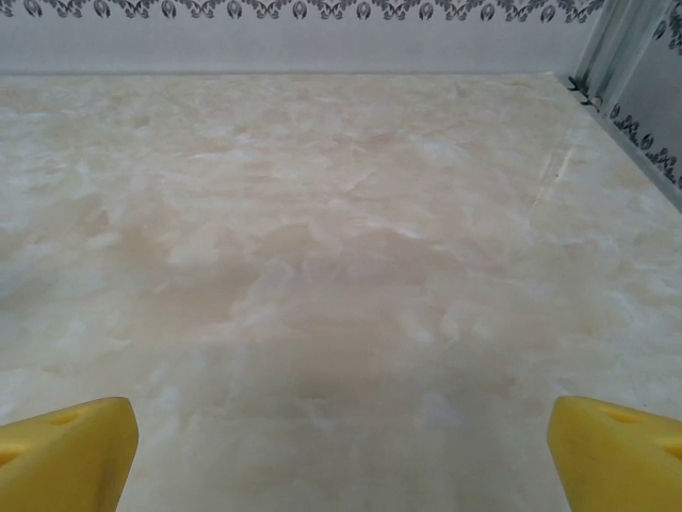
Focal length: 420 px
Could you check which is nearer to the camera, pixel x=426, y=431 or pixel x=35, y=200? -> pixel x=426, y=431
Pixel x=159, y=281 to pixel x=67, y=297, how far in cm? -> 4.5
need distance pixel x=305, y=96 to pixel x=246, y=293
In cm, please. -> 21.5
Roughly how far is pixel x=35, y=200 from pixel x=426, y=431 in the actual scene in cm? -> 26.6
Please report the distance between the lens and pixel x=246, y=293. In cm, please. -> 21.5
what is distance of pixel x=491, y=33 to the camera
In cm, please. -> 41.3
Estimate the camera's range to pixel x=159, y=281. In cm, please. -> 21.9
